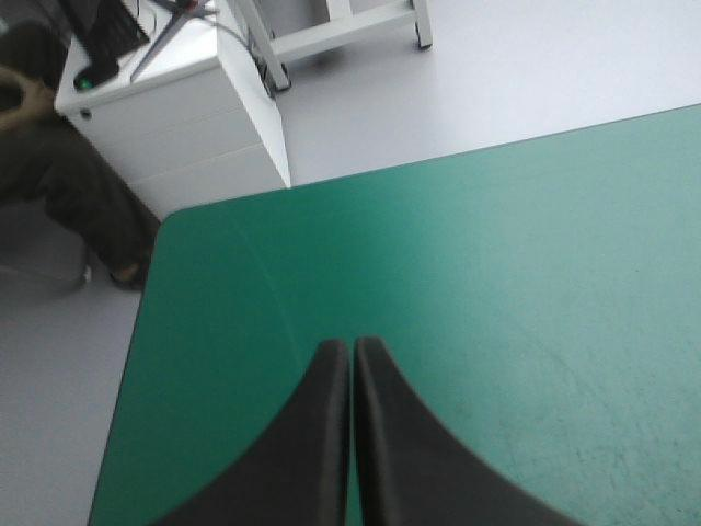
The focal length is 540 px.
Q1. Compared to the spot at (552,492), how much farther from the lens is the teal-green cover at (493,274) (centimeters)?
A1. 10.6cm

Q2. Distance from camera: which is greater, the white cabinet at (175,121) or the spot at (57,306)?
A2. the spot at (57,306)

Q3. I'm wondering how far the teal-green cover at (493,274) is from the white cabinet at (175,121). I need it in centimeters.
A3. 102.1cm

Q4. How much more depth does the spot at (43,110) have than the spot at (656,144) (centimeters)?
A4. 73.3cm

Q5. Estimate the distance between the camera and the spot at (364,410). I need it in centimeters.
A5. 8.9cm

Q6. Check: the spot at (41,124) nearer than 210cm to camera? Yes or no?
A6. yes

Q7. how far away is the spot at (344,353) from the camera in this shot
I need it in centimeters.
A7. 10.8cm

